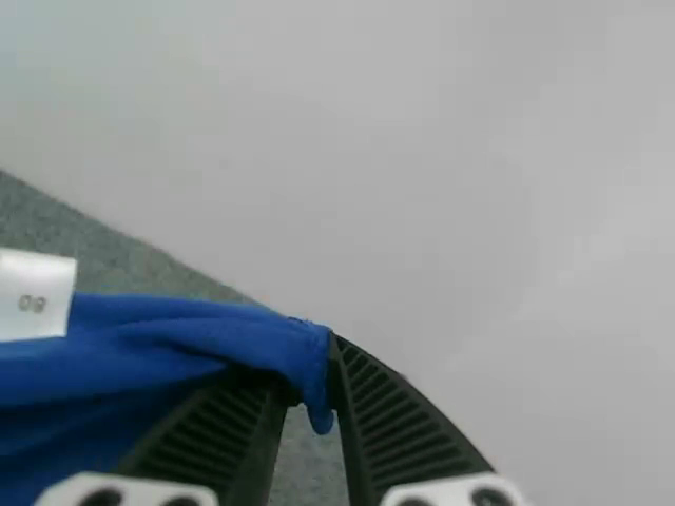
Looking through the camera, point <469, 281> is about 60 cm away.
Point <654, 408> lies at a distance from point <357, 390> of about 47 cm.
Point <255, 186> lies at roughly 51 cm from the camera.
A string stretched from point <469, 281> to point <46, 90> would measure 50 cm.
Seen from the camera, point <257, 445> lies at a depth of 9 cm.
